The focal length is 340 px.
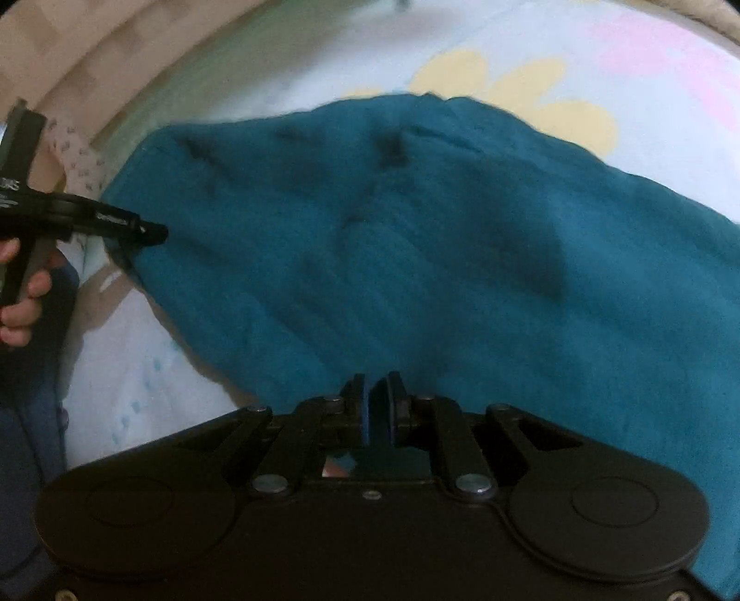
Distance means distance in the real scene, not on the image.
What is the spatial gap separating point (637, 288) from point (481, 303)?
66mm

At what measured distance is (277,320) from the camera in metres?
0.152

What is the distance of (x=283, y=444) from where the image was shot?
0.222 feet

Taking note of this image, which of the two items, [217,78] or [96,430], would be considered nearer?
[96,430]

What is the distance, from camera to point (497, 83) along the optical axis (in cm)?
18.6

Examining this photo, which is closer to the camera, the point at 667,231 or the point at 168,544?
the point at 168,544

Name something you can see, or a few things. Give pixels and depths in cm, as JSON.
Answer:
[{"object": "pants", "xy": [416, 254], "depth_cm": 14.0}, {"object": "flower-print sheet", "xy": [577, 55], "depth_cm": 18.7}]

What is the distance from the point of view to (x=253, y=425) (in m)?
0.075

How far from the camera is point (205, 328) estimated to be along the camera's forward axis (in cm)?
16.0

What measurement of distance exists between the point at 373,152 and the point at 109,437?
0.239 metres

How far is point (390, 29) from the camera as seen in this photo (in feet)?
0.894

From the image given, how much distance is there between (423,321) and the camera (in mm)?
130

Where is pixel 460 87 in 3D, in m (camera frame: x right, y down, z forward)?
(0.057, -0.148, 0.192)

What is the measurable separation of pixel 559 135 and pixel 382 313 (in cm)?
14.2

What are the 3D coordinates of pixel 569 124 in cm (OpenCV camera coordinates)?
(11.3, -10.8, 15.7)

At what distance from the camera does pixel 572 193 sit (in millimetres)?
128

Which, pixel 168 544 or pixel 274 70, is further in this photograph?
pixel 274 70
